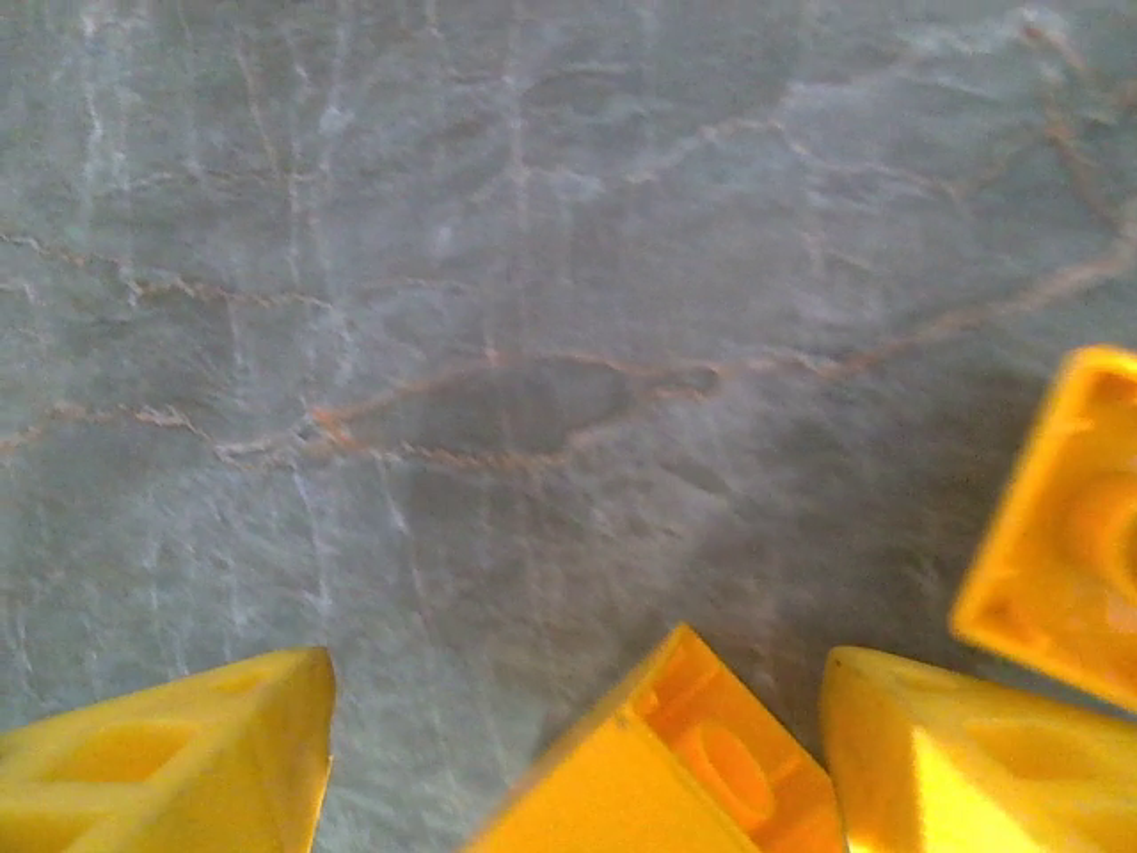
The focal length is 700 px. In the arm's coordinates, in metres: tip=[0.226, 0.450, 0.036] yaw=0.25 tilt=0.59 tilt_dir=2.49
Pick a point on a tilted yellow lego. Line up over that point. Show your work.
Tilted yellow lego: pixel (667, 775)
Where the gripper would land: (615, 648)
Gap right in the image ≈ 0.015 m
Gap up in the image ≈ -0.007 m
Image right, in the arm's axes = (cos(yaw), sin(yaw)) = (cos(0.25), sin(0.25)) = (0.969, 0.247)
Image up, in the arm's axes = (-sin(yaw), cos(yaw)) = (-0.247, 0.969)
Move = gap right · image right + gap up · image up = 0.015 · (0.969, 0.247) + (-0.007) · (-0.247, 0.969) = (0.016, -0.003) m
New position = tip + move = (0.226, 0.450) + (0.016, -0.003) = (0.242, 0.447) m
Distance to move = √(0.016² + (-0.003)²) = 0.016 m
Lined up already (within 0.02 m)? 0.016 < 0.02, so yes
